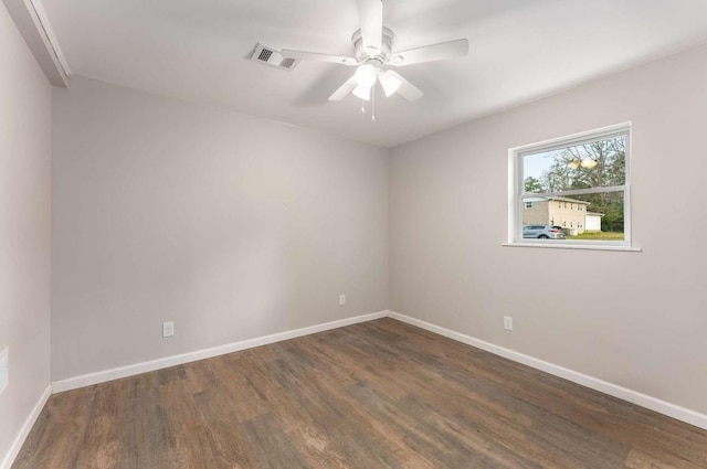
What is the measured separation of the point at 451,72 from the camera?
232cm

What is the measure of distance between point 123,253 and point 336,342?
217 centimetres

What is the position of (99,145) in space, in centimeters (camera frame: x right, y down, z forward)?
(-203, -72, 250)

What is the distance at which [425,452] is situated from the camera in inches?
69.0

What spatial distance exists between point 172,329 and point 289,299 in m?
1.16

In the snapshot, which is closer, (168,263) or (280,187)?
(168,263)

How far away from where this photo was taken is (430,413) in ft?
6.97

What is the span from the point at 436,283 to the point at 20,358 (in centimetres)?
349

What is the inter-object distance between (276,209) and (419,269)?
74.6 inches

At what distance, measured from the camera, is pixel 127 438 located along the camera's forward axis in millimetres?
1859

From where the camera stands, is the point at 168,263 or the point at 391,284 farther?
the point at 391,284

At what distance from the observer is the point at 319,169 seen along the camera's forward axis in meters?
3.75

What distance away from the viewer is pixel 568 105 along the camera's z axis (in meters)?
2.59

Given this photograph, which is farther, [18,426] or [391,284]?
[391,284]

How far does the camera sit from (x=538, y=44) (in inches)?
77.8

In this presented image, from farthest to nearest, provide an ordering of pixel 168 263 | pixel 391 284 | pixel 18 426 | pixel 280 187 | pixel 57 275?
1. pixel 391 284
2. pixel 280 187
3. pixel 168 263
4. pixel 57 275
5. pixel 18 426

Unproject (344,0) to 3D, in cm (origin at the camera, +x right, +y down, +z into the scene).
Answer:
(-5, -121, 162)

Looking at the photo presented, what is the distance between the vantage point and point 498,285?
3105 millimetres

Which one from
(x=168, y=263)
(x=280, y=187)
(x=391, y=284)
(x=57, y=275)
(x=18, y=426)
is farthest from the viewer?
(x=391, y=284)

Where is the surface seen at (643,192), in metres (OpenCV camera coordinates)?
(2.07, -0.30, 2.23)

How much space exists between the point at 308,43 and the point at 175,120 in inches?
62.0

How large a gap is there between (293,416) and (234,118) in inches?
107

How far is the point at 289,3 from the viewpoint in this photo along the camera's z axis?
5.43 feet
